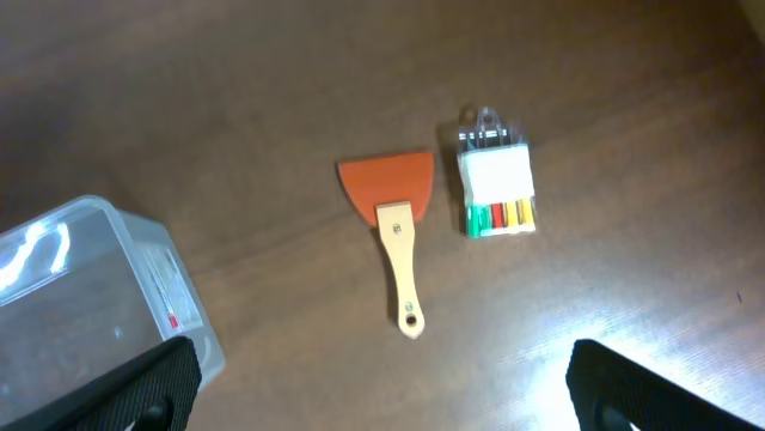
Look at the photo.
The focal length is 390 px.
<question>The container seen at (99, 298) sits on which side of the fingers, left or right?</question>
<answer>Confirmed: left.</answer>
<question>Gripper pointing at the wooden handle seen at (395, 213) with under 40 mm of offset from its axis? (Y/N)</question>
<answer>N</answer>
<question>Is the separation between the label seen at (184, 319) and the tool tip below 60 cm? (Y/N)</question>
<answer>Y</answer>
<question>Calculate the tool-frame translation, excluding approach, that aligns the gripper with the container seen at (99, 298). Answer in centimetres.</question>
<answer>Move 28.5 cm left and 16.9 cm down.</answer>
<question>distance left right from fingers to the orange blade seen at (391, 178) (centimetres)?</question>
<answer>Close to 1.1 cm right.</answer>
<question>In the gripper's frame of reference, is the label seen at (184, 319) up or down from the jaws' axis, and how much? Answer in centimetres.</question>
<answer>Move the gripper 14.7 cm down.</answer>
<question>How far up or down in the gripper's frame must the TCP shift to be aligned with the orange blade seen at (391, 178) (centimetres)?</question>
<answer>It's 6.1 cm down in the gripper's frame.</answer>
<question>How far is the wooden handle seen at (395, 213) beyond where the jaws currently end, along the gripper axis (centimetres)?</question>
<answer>Estimated 27.8 cm.</answer>
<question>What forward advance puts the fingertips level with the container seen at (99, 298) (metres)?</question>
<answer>0.246 m along the approach axis.</answer>
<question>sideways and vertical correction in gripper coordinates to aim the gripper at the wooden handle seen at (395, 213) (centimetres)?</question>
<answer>Shift 1.4 cm right and 8.8 cm down.</answer>
